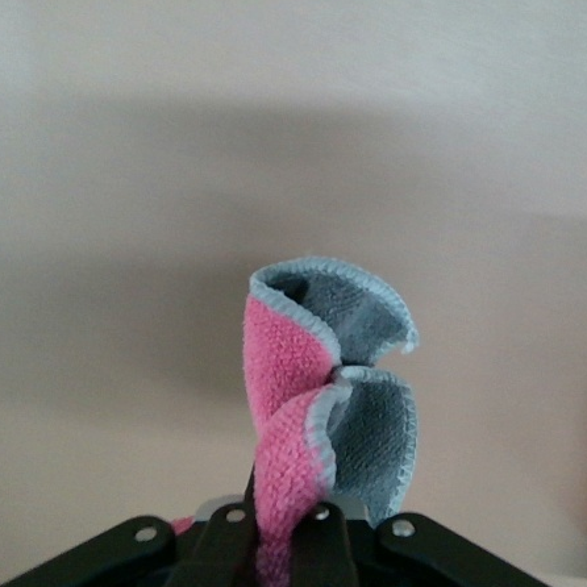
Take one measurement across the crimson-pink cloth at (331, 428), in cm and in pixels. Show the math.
Real span: about 5.0 cm
Opposite edges: (255, 428), (415, 428)
Apparent span = 415 - 255 = 160 px
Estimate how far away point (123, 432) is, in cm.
45.0
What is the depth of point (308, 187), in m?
0.363
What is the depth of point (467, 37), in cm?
32.1
